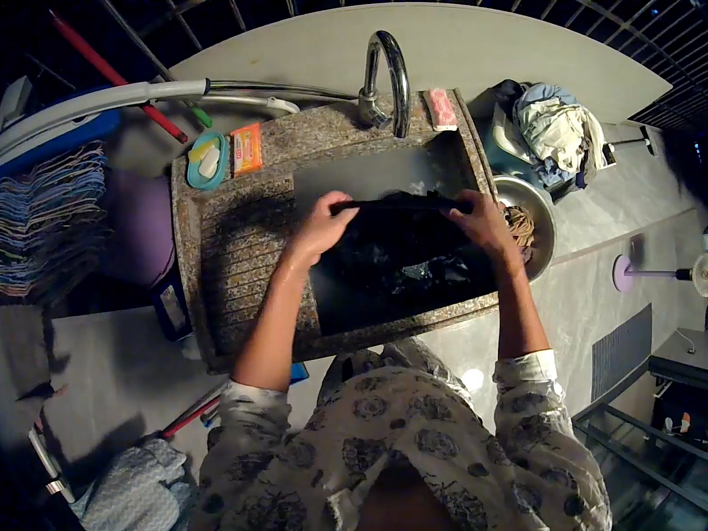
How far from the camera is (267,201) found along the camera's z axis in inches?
28.28

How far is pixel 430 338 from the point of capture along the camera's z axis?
4.724ft

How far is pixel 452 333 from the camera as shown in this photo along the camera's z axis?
138.7 cm

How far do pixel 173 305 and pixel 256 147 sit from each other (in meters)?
0.52

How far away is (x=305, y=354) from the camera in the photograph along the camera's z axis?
0.61 meters

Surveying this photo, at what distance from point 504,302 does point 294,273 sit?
0.31 metres

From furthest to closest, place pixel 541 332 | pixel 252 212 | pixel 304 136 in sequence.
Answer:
1. pixel 252 212
2. pixel 304 136
3. pixel 541 332

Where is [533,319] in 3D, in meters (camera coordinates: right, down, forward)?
(0.263, 0.081, 0.333)

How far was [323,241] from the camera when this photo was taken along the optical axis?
38.7cm

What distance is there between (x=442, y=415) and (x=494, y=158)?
3.350ft

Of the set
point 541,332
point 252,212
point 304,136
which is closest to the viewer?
point 541,332

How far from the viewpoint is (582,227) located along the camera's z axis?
0.99m

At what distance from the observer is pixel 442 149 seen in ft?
2.39

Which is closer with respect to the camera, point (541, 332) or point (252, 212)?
point (541, 332)

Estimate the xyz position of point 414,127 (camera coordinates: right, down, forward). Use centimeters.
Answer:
(14.4, -34.3, 60.2)

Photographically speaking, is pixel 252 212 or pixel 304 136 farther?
pixel 252 212

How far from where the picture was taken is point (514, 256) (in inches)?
13.56

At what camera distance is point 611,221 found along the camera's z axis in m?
0.99

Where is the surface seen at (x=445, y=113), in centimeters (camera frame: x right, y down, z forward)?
(21.6, -37.6, 56.8)

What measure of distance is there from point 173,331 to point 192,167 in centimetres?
48.4

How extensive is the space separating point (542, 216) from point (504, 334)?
830mm

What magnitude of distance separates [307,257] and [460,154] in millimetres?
598
